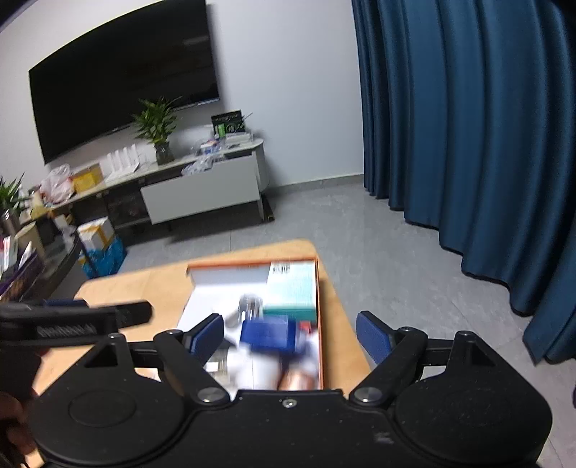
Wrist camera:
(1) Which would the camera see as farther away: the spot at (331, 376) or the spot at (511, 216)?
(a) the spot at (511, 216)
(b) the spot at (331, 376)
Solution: a
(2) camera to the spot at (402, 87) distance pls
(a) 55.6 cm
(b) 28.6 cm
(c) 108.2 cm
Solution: c
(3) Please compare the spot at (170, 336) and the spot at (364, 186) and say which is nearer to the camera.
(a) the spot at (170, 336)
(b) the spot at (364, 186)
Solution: a
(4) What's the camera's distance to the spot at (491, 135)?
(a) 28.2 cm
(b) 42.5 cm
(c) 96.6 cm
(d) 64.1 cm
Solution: d
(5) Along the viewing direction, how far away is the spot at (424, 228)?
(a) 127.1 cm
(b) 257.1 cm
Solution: a
